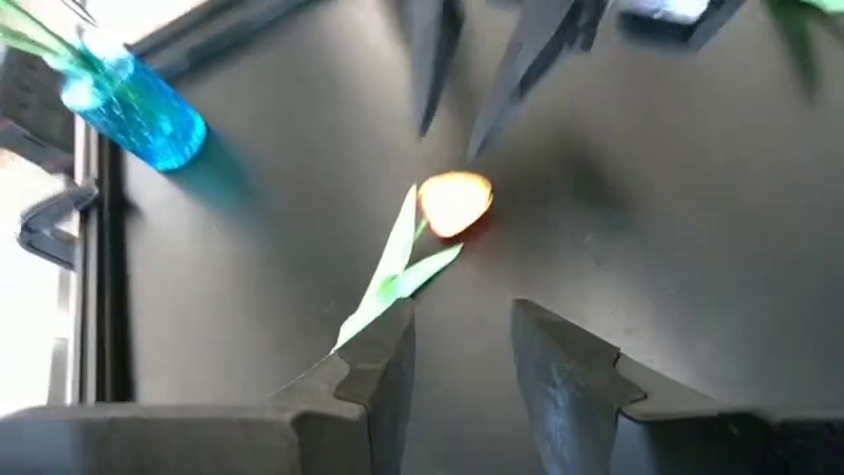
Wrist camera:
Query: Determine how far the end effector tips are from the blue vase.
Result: Roughly 32.9cm
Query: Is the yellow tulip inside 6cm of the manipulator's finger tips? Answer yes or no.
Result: No
